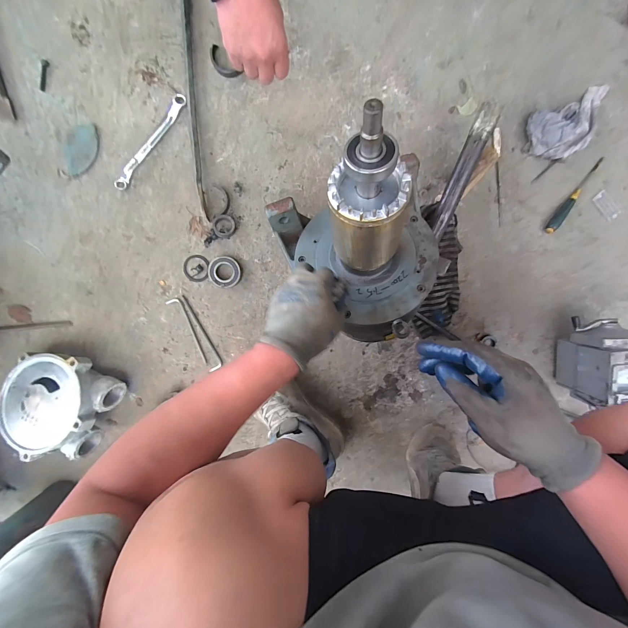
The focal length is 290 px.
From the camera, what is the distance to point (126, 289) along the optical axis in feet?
2.118

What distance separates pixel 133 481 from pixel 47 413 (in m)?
0.533

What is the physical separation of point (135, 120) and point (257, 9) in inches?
14.41

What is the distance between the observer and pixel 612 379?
54.3 cm

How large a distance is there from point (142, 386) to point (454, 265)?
2.492 feet

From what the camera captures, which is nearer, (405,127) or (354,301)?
(354,301)

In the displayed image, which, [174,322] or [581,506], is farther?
[174,322]

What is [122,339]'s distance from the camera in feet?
2.187

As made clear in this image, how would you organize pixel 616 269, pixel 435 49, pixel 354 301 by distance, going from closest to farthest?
pixel 354 301, pixel 435 49, pixel 616 269

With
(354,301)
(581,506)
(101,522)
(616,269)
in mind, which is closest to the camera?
(101,522)

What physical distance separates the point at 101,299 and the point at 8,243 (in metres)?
0.230

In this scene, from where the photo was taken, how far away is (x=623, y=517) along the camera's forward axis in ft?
0.792

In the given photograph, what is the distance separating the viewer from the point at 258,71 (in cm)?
45.2

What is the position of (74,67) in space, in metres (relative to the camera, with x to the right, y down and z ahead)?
(-0.480, -0.494, 0.578)

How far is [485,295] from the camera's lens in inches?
25.45

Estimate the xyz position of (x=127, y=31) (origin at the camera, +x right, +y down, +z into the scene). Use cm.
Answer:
(-37.1, -56.3, 57.7)

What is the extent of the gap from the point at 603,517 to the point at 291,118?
0.742 meters

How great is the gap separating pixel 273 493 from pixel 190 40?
30.97 inches

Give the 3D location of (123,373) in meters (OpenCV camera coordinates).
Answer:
(-0.443, 0.138, 0.674)

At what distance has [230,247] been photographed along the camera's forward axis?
0.635 meters

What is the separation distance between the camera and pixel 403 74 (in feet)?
1.934

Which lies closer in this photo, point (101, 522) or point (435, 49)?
point (101, 522)

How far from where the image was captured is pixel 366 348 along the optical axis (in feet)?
2.192
